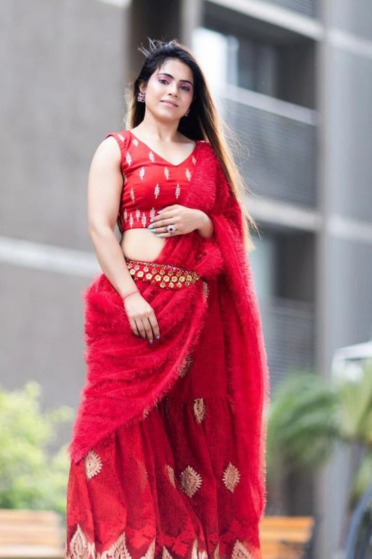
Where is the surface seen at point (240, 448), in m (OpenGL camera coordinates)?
(0.20, -0.62, -7.68)

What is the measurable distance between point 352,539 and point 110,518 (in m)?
3.94

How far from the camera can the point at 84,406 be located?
730 cm

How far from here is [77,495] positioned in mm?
7117

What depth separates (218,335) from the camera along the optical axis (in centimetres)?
768

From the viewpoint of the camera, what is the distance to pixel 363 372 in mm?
25127

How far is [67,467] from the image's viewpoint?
17.6 meters

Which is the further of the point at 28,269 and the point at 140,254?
the point at 28,269

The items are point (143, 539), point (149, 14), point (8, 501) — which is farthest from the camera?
point (149, 14)

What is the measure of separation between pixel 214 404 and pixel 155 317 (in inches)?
21.3

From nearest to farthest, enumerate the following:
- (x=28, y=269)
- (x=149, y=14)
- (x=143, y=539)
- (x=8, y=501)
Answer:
(x=143, y=539)
(x=8, y=501)
(x=28, y=269)
(x=149, y=14)

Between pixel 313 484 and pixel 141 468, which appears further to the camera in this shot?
pixel 313 484

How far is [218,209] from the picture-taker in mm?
7771

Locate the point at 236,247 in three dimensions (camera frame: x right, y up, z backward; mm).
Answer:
(186, 117, -7713)

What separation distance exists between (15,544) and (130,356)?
20.8 feet

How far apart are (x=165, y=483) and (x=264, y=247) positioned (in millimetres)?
23112

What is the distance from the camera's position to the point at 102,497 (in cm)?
707

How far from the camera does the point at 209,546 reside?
24.5 ft

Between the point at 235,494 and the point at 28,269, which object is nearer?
the point at 235,494

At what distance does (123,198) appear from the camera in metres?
7.48

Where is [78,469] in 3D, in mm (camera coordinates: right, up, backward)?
(-368, -651, -7146)

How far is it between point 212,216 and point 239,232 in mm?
202

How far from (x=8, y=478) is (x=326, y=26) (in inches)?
627
